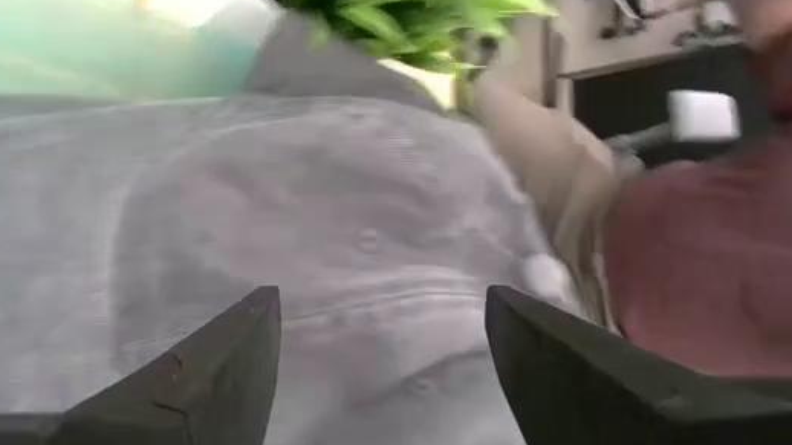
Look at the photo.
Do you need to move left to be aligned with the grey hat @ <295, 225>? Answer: yes
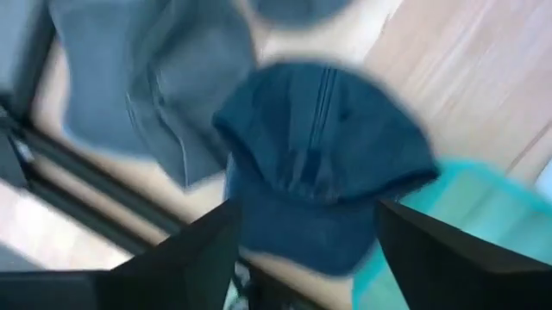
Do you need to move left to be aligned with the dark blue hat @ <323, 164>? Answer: no
